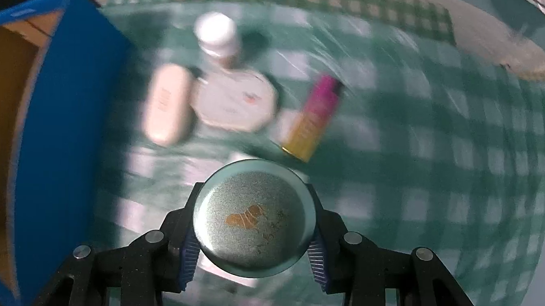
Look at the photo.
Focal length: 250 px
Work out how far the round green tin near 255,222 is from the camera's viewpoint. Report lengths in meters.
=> approximately 0.080 m
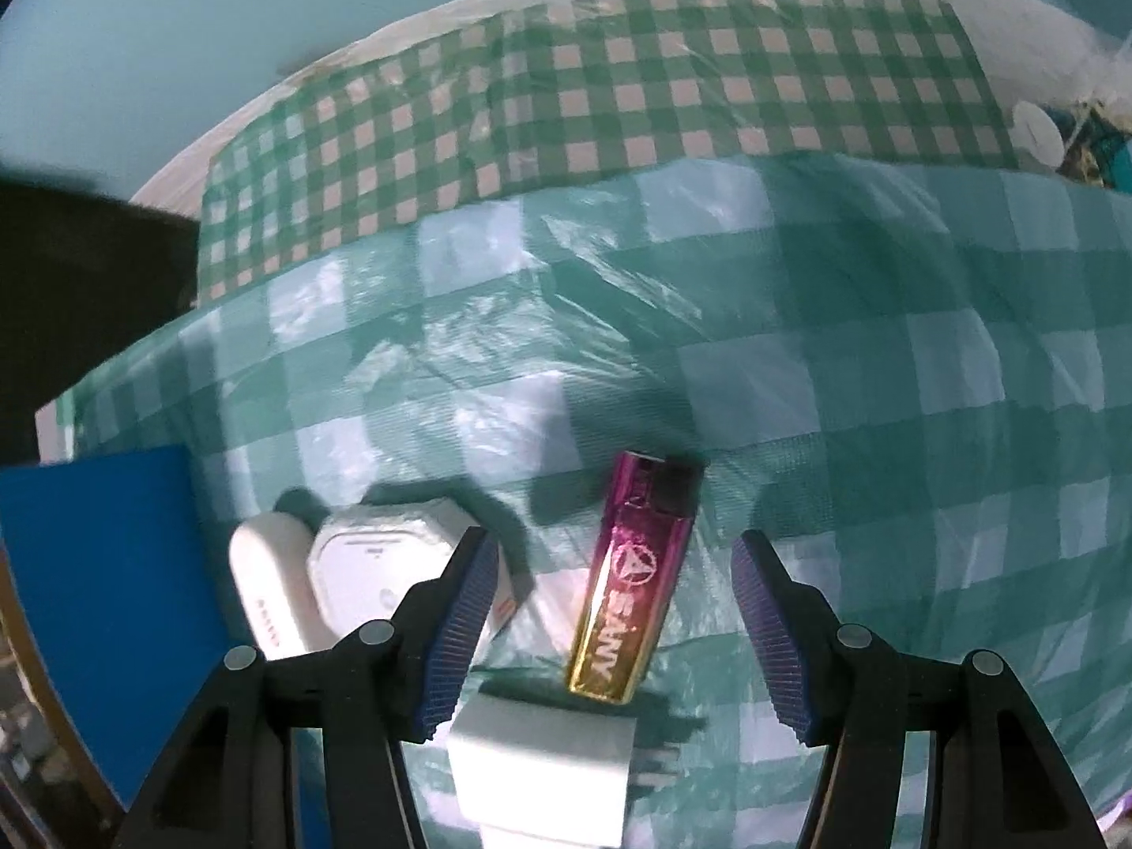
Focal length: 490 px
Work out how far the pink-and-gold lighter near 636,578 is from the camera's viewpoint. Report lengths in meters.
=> approximately 0.125 m
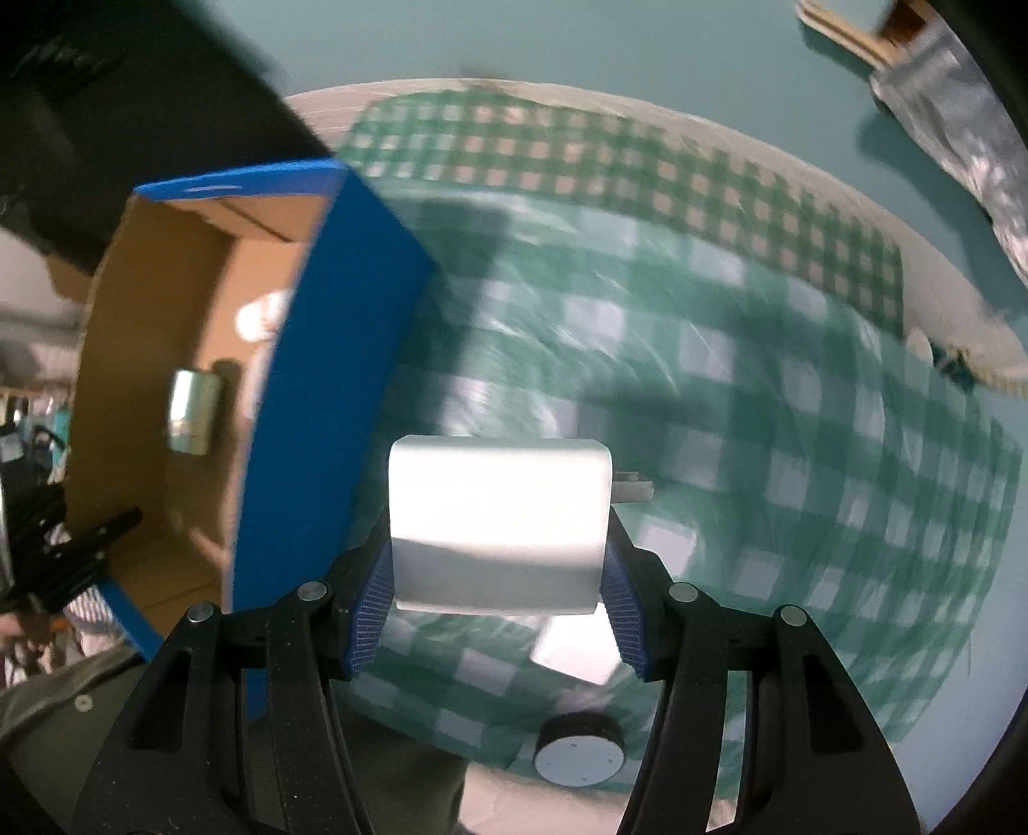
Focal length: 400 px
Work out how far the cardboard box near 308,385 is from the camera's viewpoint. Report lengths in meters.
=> approximately 0.156 m
